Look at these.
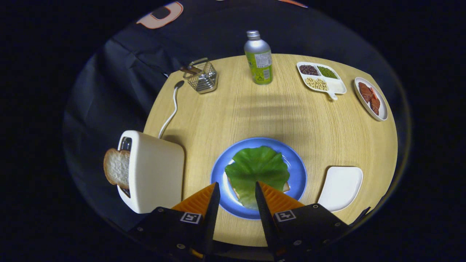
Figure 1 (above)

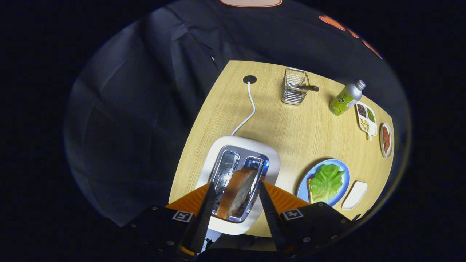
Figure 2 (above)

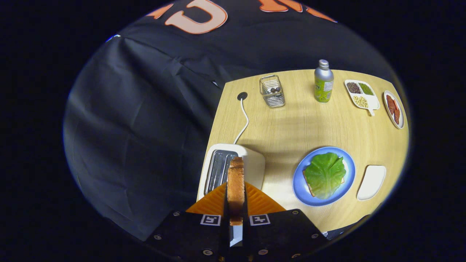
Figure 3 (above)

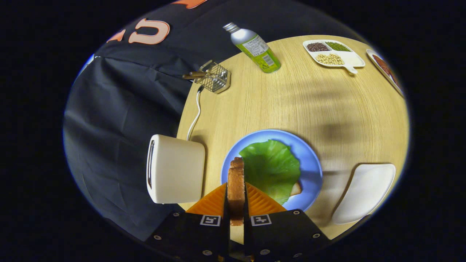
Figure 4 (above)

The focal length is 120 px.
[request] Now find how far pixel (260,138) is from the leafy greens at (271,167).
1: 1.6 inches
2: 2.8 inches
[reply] 2
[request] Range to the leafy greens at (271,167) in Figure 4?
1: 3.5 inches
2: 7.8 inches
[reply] 2
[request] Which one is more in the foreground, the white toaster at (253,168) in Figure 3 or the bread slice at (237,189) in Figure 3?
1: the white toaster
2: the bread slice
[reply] 2
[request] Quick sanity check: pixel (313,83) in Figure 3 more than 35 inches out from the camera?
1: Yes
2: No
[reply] 2
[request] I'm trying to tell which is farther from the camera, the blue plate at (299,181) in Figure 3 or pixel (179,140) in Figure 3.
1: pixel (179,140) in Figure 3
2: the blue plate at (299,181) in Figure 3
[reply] 1
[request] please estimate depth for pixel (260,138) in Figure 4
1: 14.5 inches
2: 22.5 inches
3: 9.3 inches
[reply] 3
